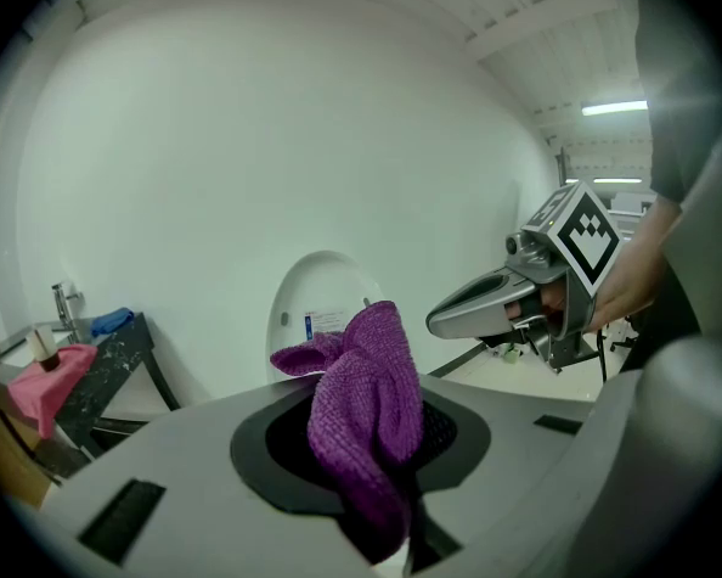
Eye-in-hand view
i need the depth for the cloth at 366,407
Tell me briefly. Seen from the camera, the cloth at 366,407 lies at a depth of 0.061 m.
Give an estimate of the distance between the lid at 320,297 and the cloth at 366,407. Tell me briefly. The estimated distance from the cloth at 366,407 to the lid at 320,297 is 0.508 m.
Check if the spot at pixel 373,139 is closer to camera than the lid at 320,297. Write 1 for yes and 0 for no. 0
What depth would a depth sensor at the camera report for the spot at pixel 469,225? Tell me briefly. The spot at pixel 469,225 appears at a camera distance of 1.092 m.
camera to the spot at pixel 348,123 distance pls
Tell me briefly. Relative to the camera, the spot at pixel 348,123 sits at a depth of 0.617 m.
